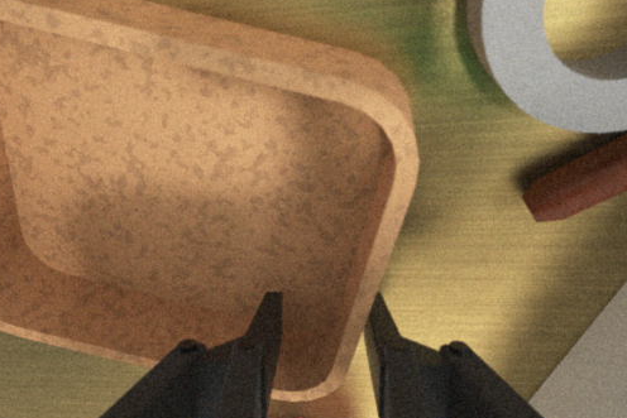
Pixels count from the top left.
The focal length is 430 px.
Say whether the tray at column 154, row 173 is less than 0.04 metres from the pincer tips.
no
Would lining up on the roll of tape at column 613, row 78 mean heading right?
yes
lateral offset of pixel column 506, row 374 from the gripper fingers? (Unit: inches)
Approximately 2.7 inches right.
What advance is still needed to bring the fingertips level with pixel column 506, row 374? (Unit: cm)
0.8 centimetres or so.
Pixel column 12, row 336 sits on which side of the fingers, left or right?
Left!
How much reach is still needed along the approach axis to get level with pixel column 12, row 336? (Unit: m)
Approximately 0.033 metres.
